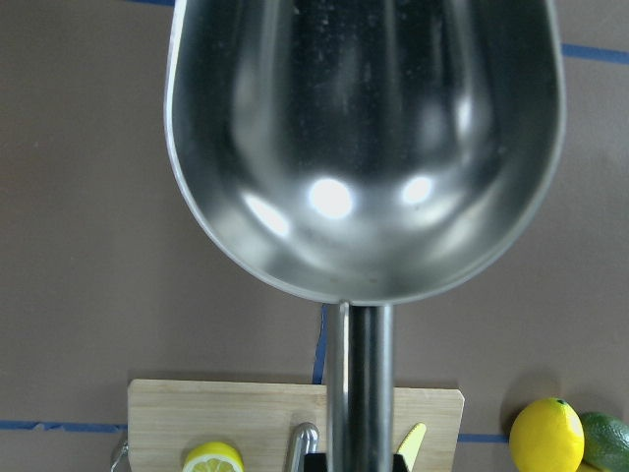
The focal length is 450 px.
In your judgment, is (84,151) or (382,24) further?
(84,151)

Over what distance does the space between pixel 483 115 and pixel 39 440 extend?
50.3 centimetres

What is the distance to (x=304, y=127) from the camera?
14.0 centimetres

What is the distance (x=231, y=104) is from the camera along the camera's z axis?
133 millimetres

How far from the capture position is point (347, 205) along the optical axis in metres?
0.137

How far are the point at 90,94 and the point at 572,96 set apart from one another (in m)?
0.413

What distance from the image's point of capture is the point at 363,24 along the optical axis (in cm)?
13.8

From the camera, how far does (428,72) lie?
142 millimetres

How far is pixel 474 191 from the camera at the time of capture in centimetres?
13.8

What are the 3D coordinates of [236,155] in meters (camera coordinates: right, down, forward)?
(-0.023, -0.023, 0.133)

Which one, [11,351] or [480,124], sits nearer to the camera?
[480,124]

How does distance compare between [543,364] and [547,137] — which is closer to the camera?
[547,137]

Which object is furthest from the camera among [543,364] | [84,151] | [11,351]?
[543,364]

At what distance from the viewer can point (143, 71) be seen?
36.8 centimetres

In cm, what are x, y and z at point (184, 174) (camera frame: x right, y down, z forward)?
(-3.5, -1.6, 12.1)

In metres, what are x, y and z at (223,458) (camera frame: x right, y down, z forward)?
(-0.087, 0.212, 0.430)

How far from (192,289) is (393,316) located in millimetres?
336

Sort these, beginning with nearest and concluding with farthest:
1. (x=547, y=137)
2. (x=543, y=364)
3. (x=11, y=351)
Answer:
(x=547, y=137) → (x=11, y=351) → (x=543, y=364)

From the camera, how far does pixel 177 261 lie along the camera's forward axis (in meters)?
0.411

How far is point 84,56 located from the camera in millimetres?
361

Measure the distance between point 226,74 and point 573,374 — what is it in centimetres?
49.6

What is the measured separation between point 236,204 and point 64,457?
459mm

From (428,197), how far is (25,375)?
0.444 m
